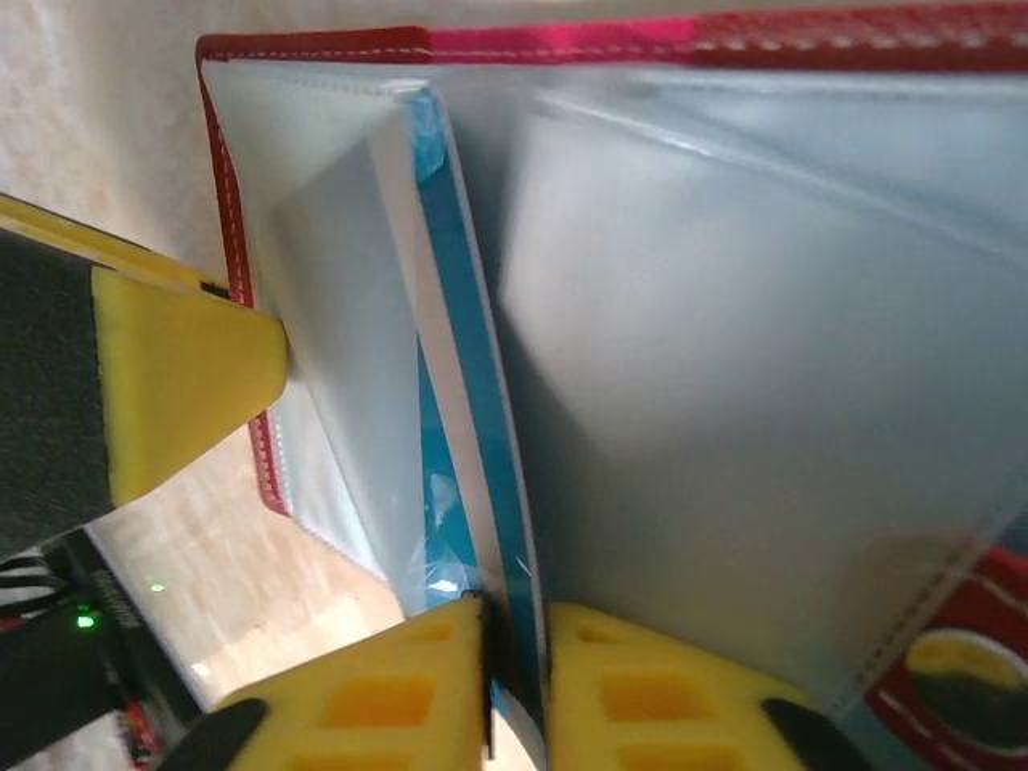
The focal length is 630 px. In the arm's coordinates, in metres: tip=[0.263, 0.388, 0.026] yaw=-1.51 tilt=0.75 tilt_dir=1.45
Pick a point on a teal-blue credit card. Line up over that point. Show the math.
Teal-blue credit card: at (471, 370)
Spot straight below the gripper: (550, 607)
Offset right in the image ≈ -0.009 m
Offset up in the image ≈ 0.038 m
Image right, in the arm's axes = (cos(yaw), sin(yaw)) = (cos(-1.51), sin(-1.51)) = (0.061, -0.998)
Image up, in the arm's axes = (-sin(yaw), cos(yaw)) = (0.998, 0.061)
Move = offset right × image right + offset up × image up = -0.009 × (0.061, -0.998) + 0.038 × (0.998, 0.061) = (0.037, 0.011) m
Goal = tip + move = (0.263, 0.388) + (0.037, 0.011) = (0.300, 0.399) m
Length of the move = √(0.037² + 0.011²) = 0.039 m
Lined up to begin with (within 0.02 m)? 0.039 ≥ 0.02, so no
